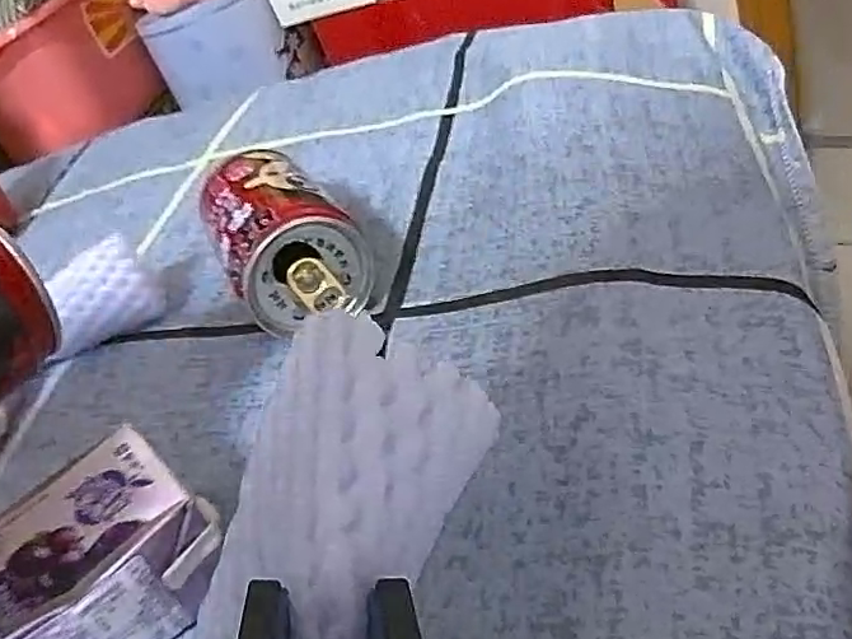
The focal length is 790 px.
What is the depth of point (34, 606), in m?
0.190
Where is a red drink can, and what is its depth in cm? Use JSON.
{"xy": [293, 253], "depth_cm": 26.9}
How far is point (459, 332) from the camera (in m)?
0.256
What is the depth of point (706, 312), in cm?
21.9
